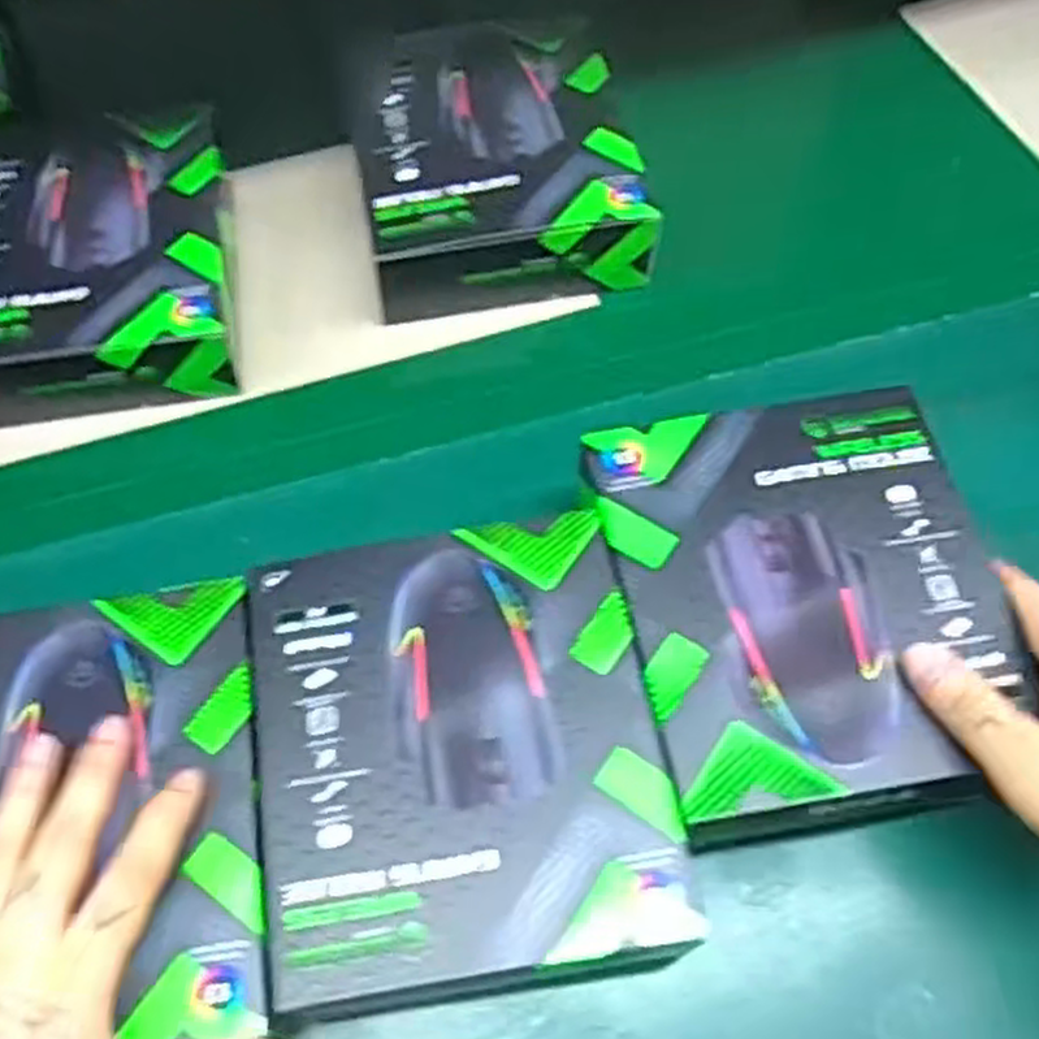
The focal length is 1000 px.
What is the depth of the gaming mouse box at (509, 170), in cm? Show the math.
Edges: (360, 170), (646, 170)
Physical size ~ 17.0 cm
Size in the image = 646 - 360 = 286 px
Distance = focal length * physical size / size in the image = 1000 * 17.0 / 286 = 59.4 cm
